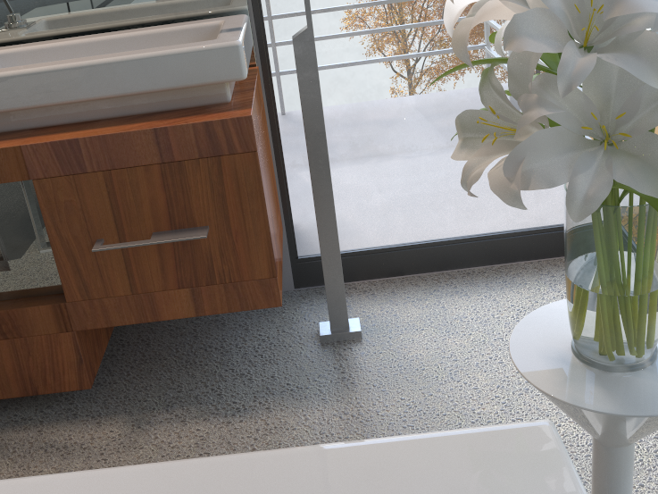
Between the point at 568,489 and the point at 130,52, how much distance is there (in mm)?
1273

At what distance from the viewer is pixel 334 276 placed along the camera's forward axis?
82.1 inches

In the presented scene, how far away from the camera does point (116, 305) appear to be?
188 cm

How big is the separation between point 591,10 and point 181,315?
1.27 meters

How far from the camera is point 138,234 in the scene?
180 cm

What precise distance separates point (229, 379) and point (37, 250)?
1.91ft

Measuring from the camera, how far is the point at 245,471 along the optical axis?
1.01 m

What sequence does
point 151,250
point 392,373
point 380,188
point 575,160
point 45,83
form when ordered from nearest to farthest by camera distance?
1. point 575,160
2. point 45,83
3. point 151,250
4. point 392,373
5. point 380,188

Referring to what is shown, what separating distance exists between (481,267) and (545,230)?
22 cm

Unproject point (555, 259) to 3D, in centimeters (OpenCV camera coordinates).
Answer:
(68, 4, 243)

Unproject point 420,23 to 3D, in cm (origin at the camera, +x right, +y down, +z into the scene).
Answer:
(88, -214, 753)

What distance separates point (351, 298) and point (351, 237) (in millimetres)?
4359

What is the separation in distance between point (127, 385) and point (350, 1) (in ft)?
9.24

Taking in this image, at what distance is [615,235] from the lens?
1.04 meters

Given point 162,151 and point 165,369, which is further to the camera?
point 165,369

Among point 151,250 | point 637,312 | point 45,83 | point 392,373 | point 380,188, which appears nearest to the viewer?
point 637,312

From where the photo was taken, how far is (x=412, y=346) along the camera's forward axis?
2.10 meters

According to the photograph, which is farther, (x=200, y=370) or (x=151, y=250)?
(x=200, y=370)

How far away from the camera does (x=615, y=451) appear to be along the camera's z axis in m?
1.24

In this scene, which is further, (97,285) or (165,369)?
(165,369)

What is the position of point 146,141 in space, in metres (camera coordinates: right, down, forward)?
(-0.40, -0.23, 1.71)

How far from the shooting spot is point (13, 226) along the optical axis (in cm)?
183

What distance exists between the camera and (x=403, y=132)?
7.60 metres
